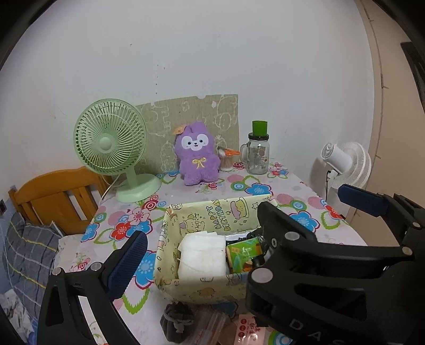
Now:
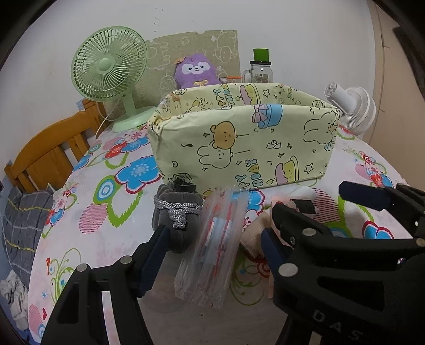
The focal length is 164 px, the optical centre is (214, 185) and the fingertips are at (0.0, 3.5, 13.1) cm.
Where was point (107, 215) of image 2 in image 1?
[123, 302]
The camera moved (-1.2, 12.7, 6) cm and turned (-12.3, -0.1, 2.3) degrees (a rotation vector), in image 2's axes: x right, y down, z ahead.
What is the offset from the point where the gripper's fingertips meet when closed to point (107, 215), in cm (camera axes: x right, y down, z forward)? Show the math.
Match in image 1: (123, 302)
Lens distortion: too large to triangulate
Estimated depth ≈ 17.8 cm
Right of the camera ≈ -14.0 cm
Down from the camera ≈ 3.9 cm
Offset = (right, down, depth) - fingertips = (-14.0, 3.9, 17.8) - (0.0, 3.5, 13.1) = (-14.0, 0.4, 4.7) cm
If I closed now, would that point be between the fingertips? no
